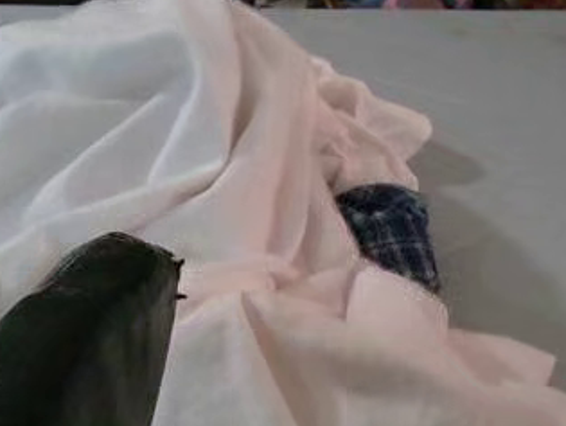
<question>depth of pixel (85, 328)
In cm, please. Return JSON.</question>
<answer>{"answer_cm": 7.4}</answer>
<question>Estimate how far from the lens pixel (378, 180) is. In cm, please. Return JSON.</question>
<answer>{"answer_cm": 32.7}</answer>
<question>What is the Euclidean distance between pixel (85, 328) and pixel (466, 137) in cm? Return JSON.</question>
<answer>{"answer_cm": 43.8}</answer>
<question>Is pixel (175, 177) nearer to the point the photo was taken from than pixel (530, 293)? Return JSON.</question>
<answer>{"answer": true}</answer>
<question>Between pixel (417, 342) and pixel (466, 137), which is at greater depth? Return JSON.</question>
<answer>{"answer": "pixel (466, 137)"}</answer>
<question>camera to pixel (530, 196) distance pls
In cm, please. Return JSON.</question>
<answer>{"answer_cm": 40.6}</answer>
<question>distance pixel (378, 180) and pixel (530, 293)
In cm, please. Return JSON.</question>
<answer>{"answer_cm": 8.6}</answer>
